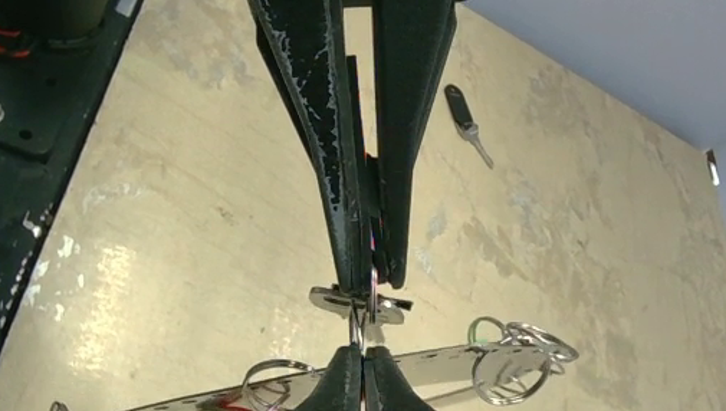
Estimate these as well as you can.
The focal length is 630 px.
depth reading for pixel (462, 324) = 467 millimeters
measured distance pixel (140, 226) to pixel (25, 203) = 62 millimeters
closer: pixel (22, 53) or pixel (360, 288) = pixel (360, 288)
range pixel (452, 328) to pixel (462, 324) = 11 millimeters
